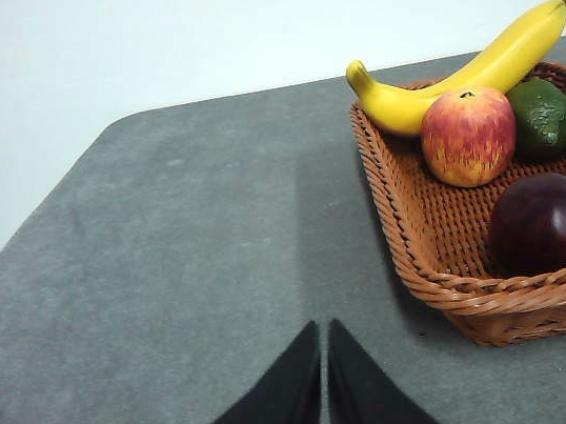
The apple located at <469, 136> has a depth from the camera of 0.340 m.
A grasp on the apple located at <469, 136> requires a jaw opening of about 0.068 m.
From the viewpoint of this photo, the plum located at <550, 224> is 0.243 m away.
